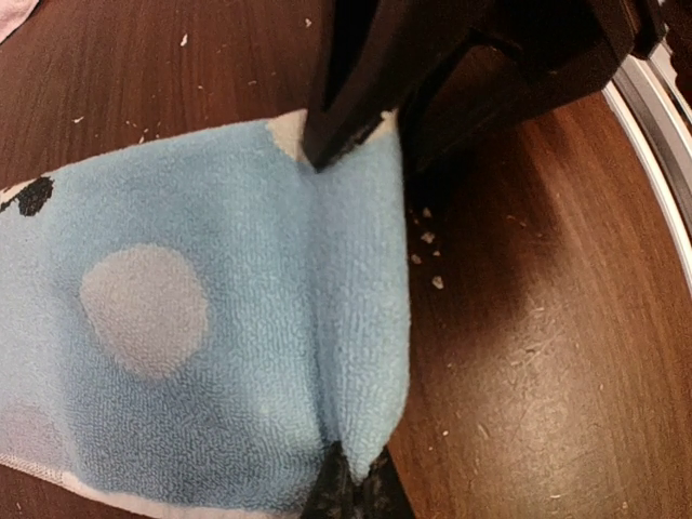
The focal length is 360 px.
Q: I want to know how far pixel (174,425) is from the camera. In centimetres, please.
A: 9.5
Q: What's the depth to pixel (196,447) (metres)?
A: 0.094
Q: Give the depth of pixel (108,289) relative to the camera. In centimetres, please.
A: 10.6
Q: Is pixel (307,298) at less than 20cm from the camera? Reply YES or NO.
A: YES
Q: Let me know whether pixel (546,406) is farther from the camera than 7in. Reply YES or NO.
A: NO
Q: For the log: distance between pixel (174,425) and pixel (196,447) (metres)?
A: 0.009
